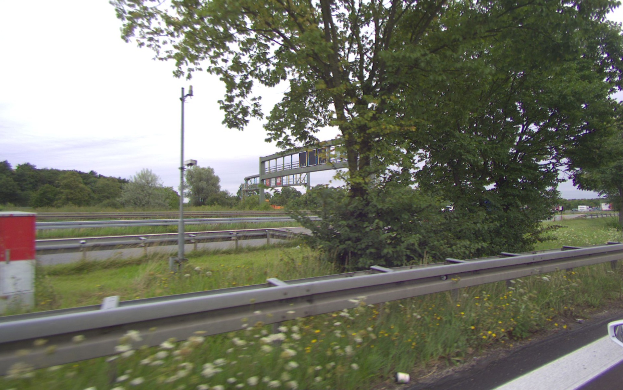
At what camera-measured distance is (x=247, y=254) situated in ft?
31.3

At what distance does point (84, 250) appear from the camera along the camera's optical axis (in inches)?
298

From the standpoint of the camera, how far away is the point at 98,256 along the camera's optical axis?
7.87 metres

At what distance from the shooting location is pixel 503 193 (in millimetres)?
10938

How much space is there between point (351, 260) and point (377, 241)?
586 mm

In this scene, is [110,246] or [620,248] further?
[110,246]

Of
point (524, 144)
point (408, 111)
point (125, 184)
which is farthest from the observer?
point (125, 184)

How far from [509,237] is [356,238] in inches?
262

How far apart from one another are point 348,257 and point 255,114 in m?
3.98

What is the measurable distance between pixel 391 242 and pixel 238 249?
616 cm

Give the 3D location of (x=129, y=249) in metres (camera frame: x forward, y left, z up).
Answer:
(8.08, 4.66, -1.25)

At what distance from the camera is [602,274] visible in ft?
19.2

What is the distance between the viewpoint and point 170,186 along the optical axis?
4045 centimetres

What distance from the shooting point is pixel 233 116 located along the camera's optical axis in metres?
7.15

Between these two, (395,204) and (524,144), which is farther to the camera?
(524,144)

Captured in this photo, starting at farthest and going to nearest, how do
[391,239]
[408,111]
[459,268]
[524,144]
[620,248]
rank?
[524,144], [620,248], [408,111], [391,239], [459,268]

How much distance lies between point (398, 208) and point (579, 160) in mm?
8724

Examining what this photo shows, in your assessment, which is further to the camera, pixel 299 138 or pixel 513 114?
pixel 513 114

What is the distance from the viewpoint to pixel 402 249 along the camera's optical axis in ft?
16.6

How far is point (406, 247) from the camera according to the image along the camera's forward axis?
5255 mm

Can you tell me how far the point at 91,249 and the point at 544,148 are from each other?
13.3 m

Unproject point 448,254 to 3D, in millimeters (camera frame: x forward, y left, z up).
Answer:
(5132, -2160, -877)

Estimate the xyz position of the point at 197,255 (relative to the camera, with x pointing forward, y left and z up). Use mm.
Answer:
(9014, 3298, -1569)
